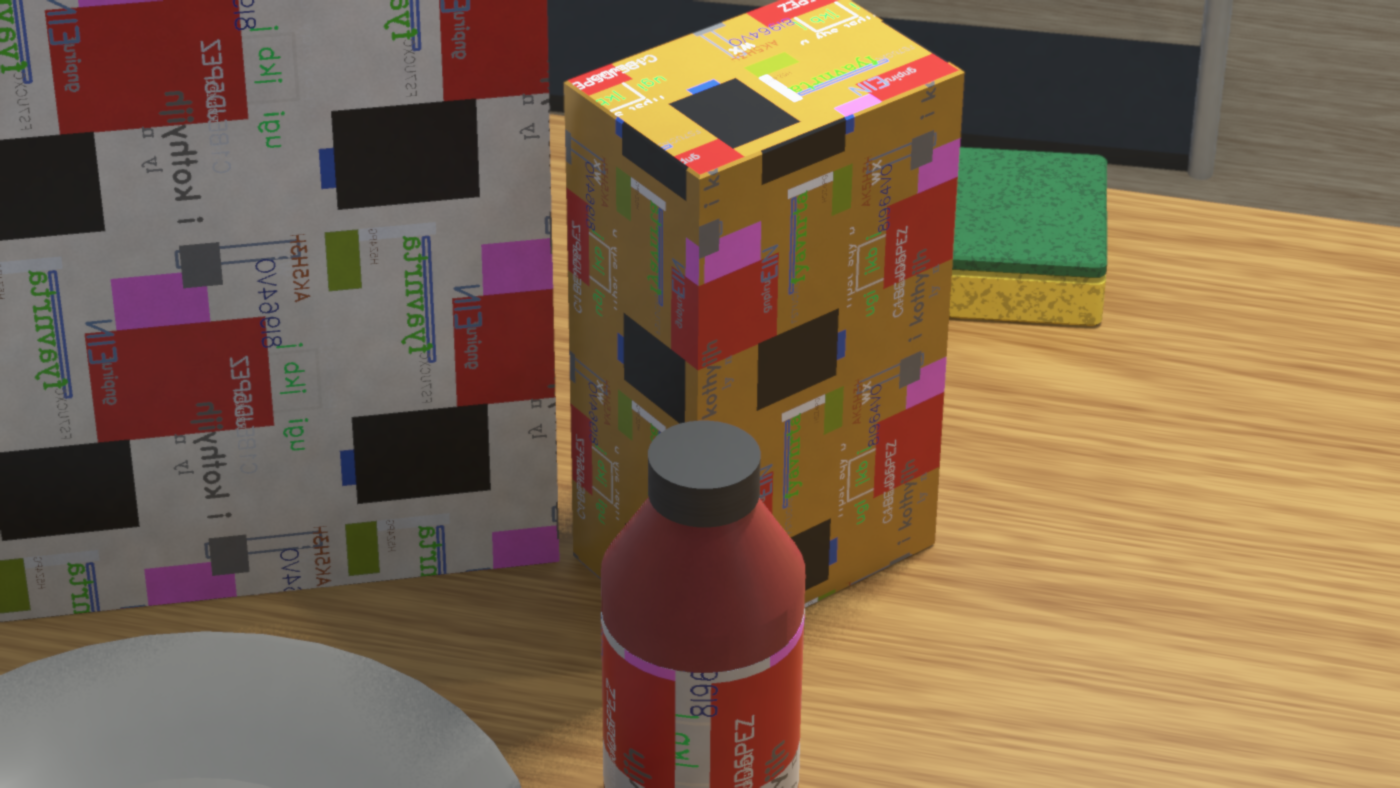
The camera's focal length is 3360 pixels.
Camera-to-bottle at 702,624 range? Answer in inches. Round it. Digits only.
35
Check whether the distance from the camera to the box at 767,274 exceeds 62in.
No.
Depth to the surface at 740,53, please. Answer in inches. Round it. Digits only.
38
